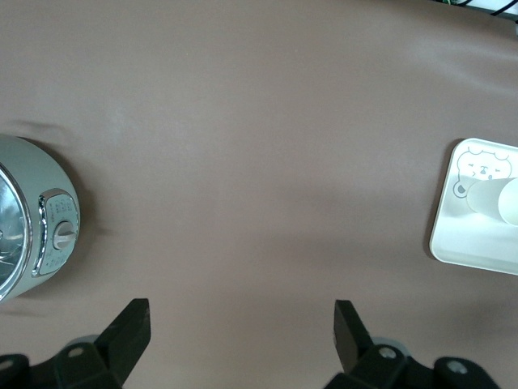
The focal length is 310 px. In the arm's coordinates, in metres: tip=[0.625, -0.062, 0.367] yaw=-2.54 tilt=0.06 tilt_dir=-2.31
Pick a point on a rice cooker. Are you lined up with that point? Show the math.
Rice cooker: at (32, 235)
Where the gripper would land: (242, 218)
Error right in the picture ≈ -0.265 m
Error up in the picture ≈ 0.002 m
Picture right, in the arm's axes = (cos(yaw), sin(yaw)) = (cos(-2.54), sin(-2.54)) = (-0.824, -0.566)
Picture up, in the arm's axes = (-sin(yaw), cos(yaw)) = (0.566, -0.824)
Move = error right × picture right + error up × picture up = -0.265 × (-0.824, -0.566) + 0.002 × (0.566, -0.824) = (0.219, 0.148) m
Target = tip + move = (0.625, -0.062) + (0.219, 0.148) = (0.844, 0.086) m
Length of the move = √(0.219² + 0.148²) = 0.264 m
Lined up (within 0.02 m)? 0.264 ≥ 0.02, so no
